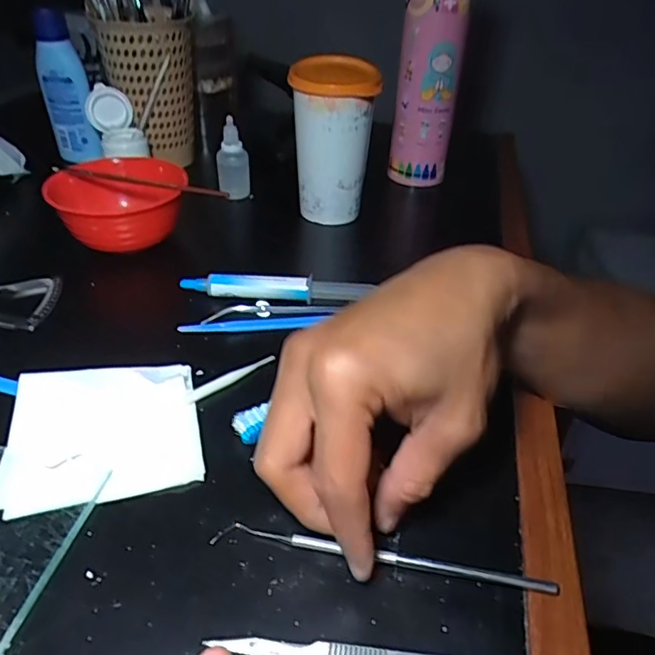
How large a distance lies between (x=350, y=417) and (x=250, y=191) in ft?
1.29

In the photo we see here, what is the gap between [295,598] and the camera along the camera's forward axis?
9.39 inches

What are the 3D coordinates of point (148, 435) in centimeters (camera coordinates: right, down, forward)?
(-9.8, 5.9, 30.3)

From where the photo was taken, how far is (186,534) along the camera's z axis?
0.26 meters

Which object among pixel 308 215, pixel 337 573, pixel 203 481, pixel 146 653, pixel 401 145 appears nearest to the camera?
pixel 146 653

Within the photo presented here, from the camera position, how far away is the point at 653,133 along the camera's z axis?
2.821ft

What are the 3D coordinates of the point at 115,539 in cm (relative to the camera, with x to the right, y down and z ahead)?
(-9.8, 9.9, 25.8)

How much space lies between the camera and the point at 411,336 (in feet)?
0.71

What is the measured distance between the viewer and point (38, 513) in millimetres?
265

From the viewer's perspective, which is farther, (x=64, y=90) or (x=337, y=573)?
(x=64, y=90)

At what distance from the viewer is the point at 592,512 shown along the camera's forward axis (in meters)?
1.16

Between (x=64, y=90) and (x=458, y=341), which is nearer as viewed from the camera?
(x=458, y=341)

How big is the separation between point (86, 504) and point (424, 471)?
0.535 ft

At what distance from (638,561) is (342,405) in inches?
45.03

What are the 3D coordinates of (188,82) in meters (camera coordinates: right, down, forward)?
(-0.140, -0.248, 0.562)

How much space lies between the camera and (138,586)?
0.24 meters

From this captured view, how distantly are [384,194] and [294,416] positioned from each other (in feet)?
1.32

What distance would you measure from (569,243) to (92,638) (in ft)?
3.40

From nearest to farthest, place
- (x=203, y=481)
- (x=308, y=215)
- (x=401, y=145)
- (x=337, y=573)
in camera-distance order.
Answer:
(x=337, y=573), (x=203, y=481), (x=308, y=215), (x=401, y=145)

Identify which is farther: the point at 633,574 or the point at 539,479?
the point at 633,574

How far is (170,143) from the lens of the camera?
0.58 m

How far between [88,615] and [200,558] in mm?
49

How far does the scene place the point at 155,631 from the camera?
226 millimetres
